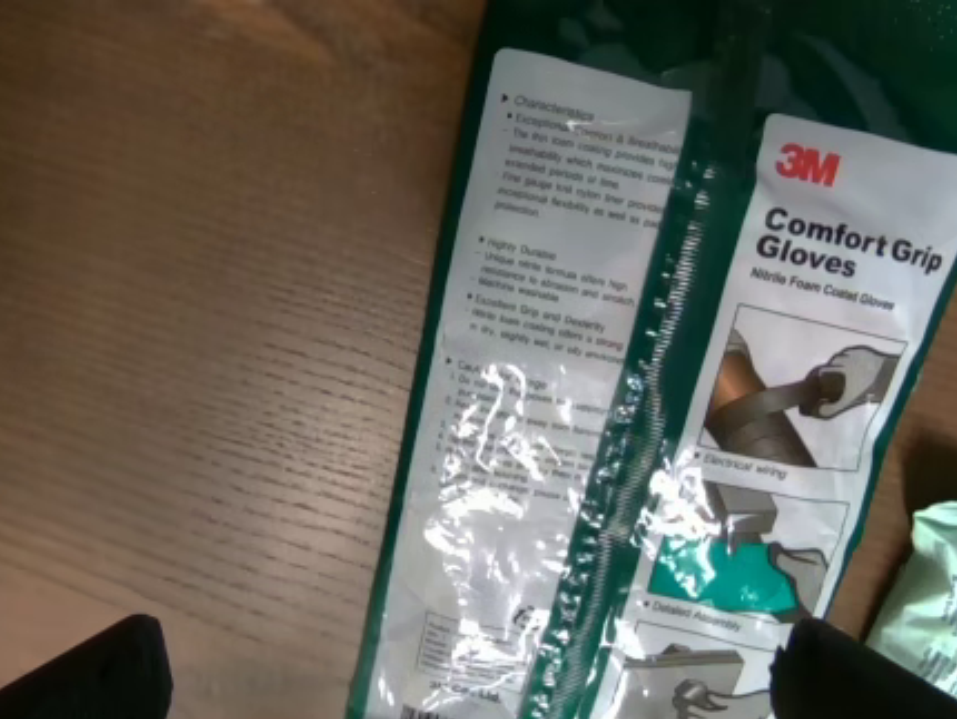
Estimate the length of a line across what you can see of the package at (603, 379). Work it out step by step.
Real size ≈ 12.9 cm
Endpoints: (421, 344), (886, 435)
Size in the image = sqrt((886 - 421)^2 + (435 - 344)^2) = 474 px
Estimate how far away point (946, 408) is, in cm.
20.7
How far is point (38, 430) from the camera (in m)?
0.22
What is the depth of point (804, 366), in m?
0.19
